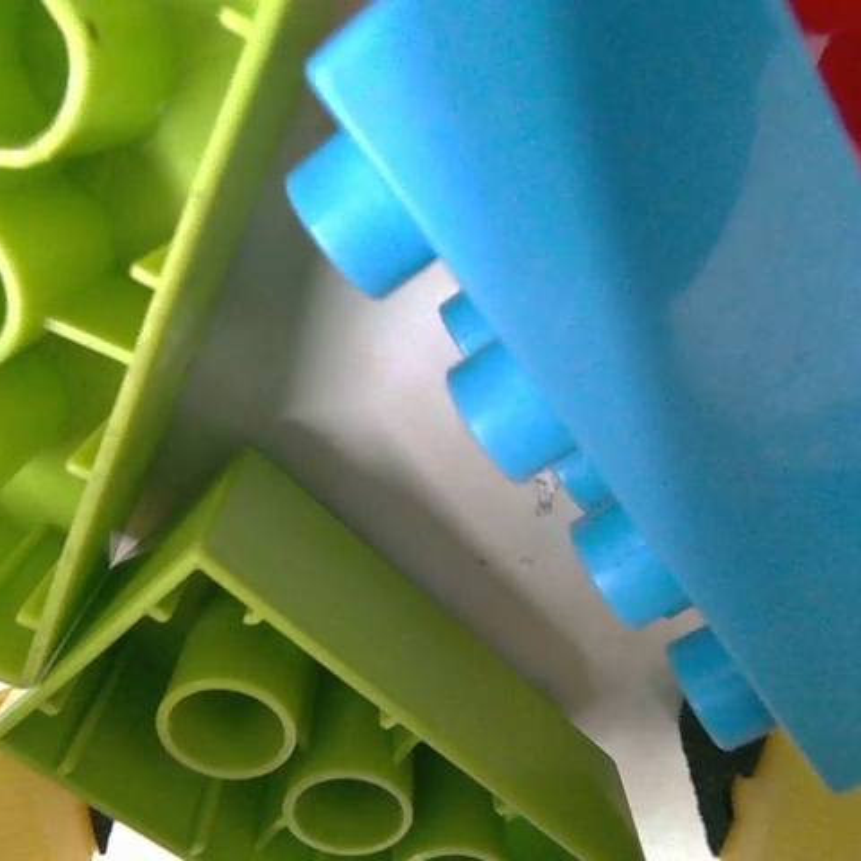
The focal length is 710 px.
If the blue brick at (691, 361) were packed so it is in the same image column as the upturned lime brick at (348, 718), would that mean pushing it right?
no

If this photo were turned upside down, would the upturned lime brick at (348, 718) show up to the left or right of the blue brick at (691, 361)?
right

